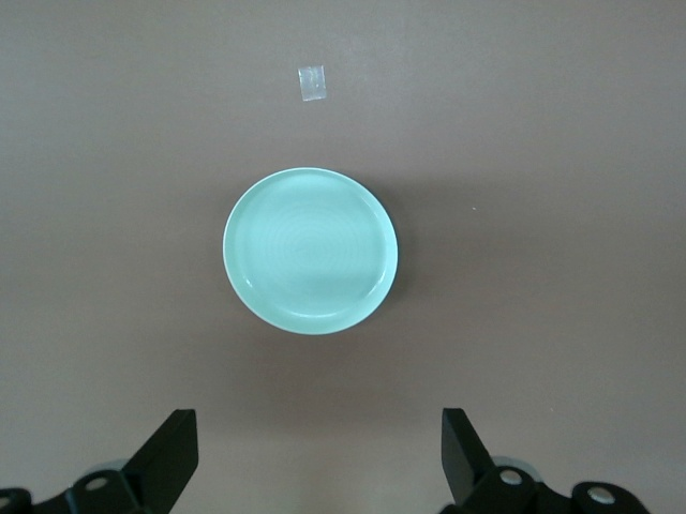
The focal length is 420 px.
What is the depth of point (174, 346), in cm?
49.9
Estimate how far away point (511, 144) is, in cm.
41.3
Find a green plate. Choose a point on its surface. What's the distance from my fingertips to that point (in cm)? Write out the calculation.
Where the fingertips would meet: at (320, 418), depth ≈ 16.4 cm
Green plate: at (311, 243), depth ≈ 45.1 cm
Forward = object depth − fingertip depth = 45.1 − 16.4 = 28.7 cm
Right of the fingertips ≈ -2.8 cm
Down from the fingertips ≈ -8.2 cm
Total distance = √(forward² + right² + down²) = √(28.7² + (-2.8)² + (-8.2)²) = 30.0 cm
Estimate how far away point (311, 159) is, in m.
0.424
